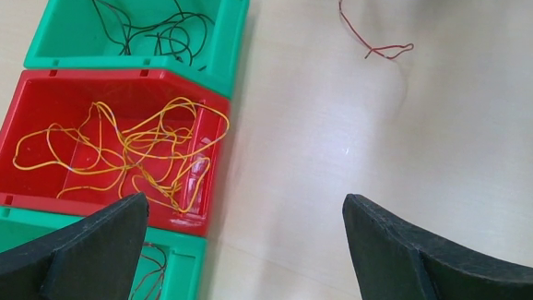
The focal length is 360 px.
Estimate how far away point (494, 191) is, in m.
0.275
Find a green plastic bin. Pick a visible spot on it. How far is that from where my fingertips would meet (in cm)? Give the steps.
Where the fingertips would meet: pixel (244, 200), depth ~ 14.9 cm
Green plastic bin: pixel (70, 40), depth ~ 35.0 cm
Forward = object depth - fingertip depth = 35.0 - 14.9 = 20.1 cm
Right of the fingertips ~ -17.9 cm
Down from the fingertips ~ -13.5 cm
Total distance = sqrt(forward**2 + right**2 + down**2) = sqrt(20.1**2 + (-17.9)**2 + (-13.5)**2) = 30.1 cm
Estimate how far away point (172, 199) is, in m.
0.293
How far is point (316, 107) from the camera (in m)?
0.329
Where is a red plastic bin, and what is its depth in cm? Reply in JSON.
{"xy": [48, 96], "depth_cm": 32.6}
